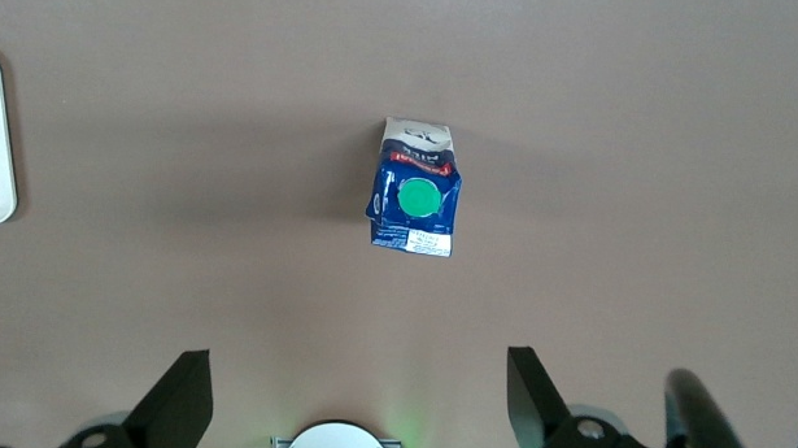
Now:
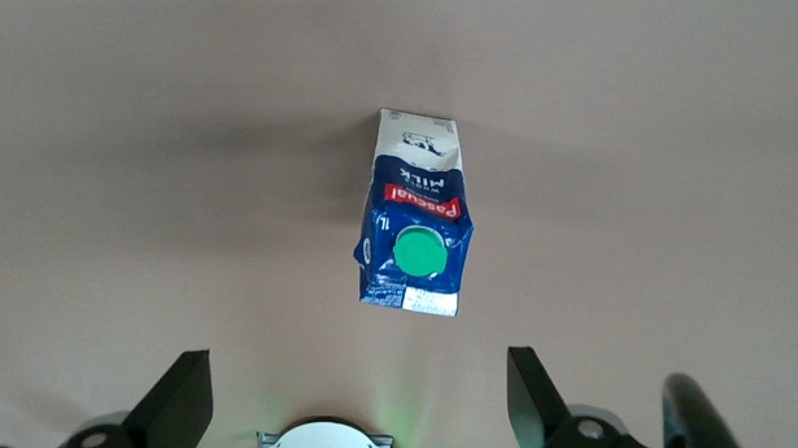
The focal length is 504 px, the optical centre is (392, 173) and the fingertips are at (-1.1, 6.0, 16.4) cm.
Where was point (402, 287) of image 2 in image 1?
[406, 230]
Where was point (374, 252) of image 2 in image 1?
[382, 203]
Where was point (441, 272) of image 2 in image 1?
[437, 212]
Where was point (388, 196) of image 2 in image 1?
[393, 158]
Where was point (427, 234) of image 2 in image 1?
[425, 182]
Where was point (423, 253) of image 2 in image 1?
[422, 197]
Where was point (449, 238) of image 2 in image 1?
[442, 187]
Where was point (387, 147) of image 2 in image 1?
[392, 135]
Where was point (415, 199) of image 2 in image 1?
[415, 162]
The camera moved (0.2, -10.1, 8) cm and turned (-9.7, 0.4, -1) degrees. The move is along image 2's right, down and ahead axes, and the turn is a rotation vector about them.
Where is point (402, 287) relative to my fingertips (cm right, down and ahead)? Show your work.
In image 1: (406, 230)
Lens distortion: small
Corrected for the turn = (406, 230) rotated by (9.7, -0.4, 1) degrees = (402, 145)
Parallax in y = 145 − 287 = -142 px
Pixels from centre = 145 − 173 = -28 px
Depth = (focal length × move down − pixels from centre × move ahead) ÷ parallax = (504 × (-10.1) − (-28) × 8) ÷ (-142) = (-5090.4 − (-224)) ÷ (-142) = -4866.4 ÷ (-142) = 34.3 cm
Right of the camera = (x − centre x) × depth ÷ focal length = (402 − 392) × 34.3 ÷ 504 = 0.7 cm
Down from the camera = (y − centre y) × depth ÷ focal length = (287 − 173) × 34.3 ÷ 504 = 7.8 cm
From the fingertips = (right, down, depth) − fingertips = (0.7, 7.8, 34.3) − (-1.1, 6.0, 16.4) = (1.8, 1.8, 17.9) cm
Between the fingers? no
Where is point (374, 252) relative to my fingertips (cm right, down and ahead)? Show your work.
In image 1: (382, 203)
Lens distortion: small
Corrected for the turn = (382, 203) rotated by (9.7, -0.4, 1) degrees = (379, 117)
Parallax in y = 117 − 252 = -135 px
Pixels from centre = 117 − 173 = -56 px
Depth = (focal length × move down − pixels from centre × move ahead) ÷ parallax = (504 × (-10.1) − (-56) × 8) ÷ (-135) = (-5090.4 − (-448)) ÷ (-135) = -4642.4 ÷ (-135) = 34.4 cm
Right of the camera = (x − centre x) × depth ÷ focal length = (374 − 392) × 34.4 ÷ 504 = -1.2 cm
Down from the camera = (y − centre y) × depth ÷ focal length = (252 − 173) × 34.4 ÷ 504 = 5.4 cm
From the fingertips = (right, down, depth) − fingertips = (-1.2, 5.4, 34.4) − (-1.1, 6.0, 16.4) = (-0.1, -0.6, 18.0) cm
Between the fingers? no
